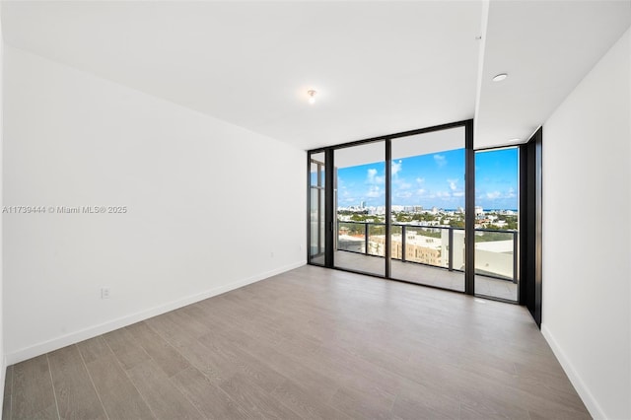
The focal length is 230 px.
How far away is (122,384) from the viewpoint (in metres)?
1.75

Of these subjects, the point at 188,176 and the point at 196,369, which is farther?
the point at 188,176

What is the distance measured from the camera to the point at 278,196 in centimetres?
469

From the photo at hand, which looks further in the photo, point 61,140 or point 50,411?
point 61,140

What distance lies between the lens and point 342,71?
7.46 feet

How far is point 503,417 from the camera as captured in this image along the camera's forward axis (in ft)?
4.77

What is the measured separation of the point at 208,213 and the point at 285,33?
2.56 metres

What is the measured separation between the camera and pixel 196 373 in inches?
73.2

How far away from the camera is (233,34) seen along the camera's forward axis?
1.82 metres

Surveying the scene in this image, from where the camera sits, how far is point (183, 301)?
3109mm

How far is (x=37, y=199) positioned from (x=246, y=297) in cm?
242

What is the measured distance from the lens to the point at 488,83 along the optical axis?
1741 millimetres

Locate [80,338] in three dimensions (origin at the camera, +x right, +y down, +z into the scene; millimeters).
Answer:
(-2305, 1261, 2285)

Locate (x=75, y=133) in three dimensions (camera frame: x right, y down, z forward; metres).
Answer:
(-2.35, -0.75, 2.28)

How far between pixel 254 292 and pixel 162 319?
1240 mm

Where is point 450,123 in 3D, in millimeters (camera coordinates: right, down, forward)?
(2075, -1330, 3594)

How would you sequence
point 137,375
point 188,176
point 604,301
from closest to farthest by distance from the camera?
point 604,301
point 137,375
point 188,176

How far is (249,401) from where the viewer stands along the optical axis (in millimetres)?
1591

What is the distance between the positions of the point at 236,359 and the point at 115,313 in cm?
157

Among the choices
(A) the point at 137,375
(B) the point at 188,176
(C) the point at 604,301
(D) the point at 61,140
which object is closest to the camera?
(C) the point at 604,301

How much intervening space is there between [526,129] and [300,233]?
405 centimetres

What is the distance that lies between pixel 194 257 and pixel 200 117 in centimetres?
198
